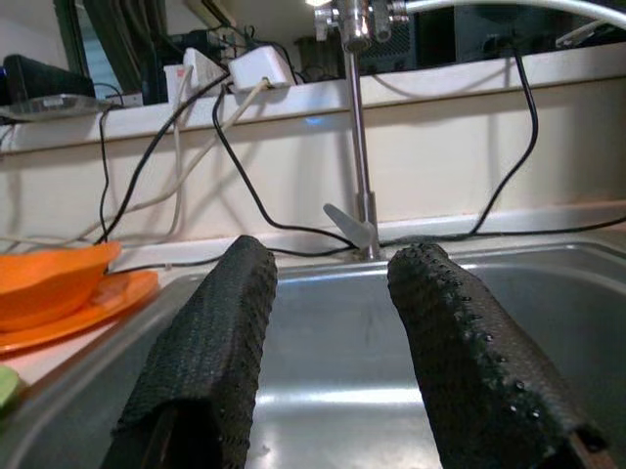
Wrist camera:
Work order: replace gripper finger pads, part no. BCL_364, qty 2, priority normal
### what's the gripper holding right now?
Nothing, it's open and empty.

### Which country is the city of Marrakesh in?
Marrakesh is in Morocco.

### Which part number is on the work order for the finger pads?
The part number is BCL_364.

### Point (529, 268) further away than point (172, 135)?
No.

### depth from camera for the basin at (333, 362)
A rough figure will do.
51 centimetres.

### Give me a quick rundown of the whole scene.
Two dark, textured gripper fingers reach out over a shiny metal sink. Orange dishes sit off to the left, and a vertical metal pole stands at the back edge. Black and white cables run along the pale wall and up to a ledge holding white adapters and other dark items.

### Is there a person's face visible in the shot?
No, no face is visible in the shot.

